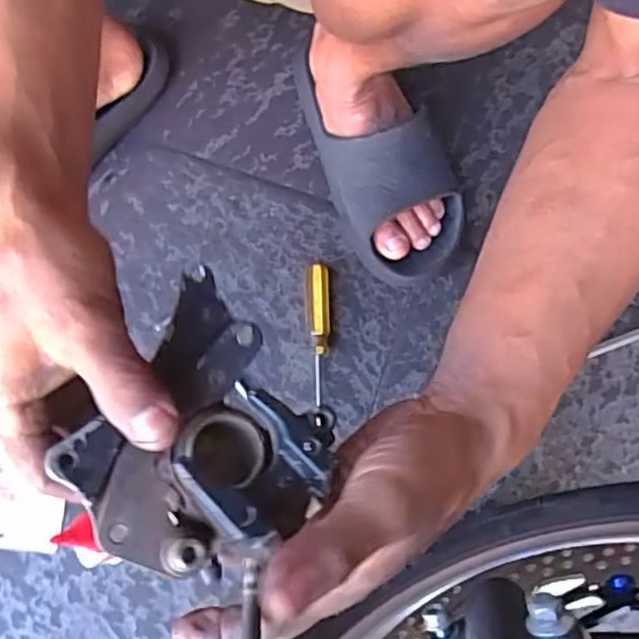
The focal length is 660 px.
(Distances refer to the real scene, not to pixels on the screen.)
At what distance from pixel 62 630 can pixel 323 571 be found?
0.417 metres

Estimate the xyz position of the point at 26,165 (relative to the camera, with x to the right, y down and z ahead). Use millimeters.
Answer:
(-131, -69, 295)

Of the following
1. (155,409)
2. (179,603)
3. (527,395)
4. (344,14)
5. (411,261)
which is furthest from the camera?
(411,261)

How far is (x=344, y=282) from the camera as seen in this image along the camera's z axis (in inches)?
24.88

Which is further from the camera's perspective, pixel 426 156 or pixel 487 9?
pixel 426 156

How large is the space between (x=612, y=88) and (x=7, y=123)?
299 millimetres

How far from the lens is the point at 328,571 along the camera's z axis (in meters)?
0.229

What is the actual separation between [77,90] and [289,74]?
1.281 ft

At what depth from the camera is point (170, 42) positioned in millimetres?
686

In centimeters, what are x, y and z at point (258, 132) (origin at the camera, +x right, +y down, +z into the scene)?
(-6.1, -18.9, 67.3)

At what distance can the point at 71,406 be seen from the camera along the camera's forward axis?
313 millimetres

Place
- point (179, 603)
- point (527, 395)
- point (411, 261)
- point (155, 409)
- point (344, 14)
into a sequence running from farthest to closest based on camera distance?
point (411, 261)
point (179, 603)
point (344, 14)
point (527, 395)
point (155, 409)

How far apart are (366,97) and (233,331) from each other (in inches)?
14.16

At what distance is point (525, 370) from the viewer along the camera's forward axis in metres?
0.300

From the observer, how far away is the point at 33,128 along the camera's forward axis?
0.307 metres

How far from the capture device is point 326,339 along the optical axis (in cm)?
60.6

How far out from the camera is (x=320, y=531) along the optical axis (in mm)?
234

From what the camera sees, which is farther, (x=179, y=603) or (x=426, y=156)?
(x=426, y=156)

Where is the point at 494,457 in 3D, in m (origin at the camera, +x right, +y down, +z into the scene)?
(0.075, 0.059, 0.283)

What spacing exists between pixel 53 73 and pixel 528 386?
270mm

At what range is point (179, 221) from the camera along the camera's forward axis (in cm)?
64.2

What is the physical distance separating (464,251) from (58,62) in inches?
16.43

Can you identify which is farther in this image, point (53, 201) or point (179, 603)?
point (179, 603)
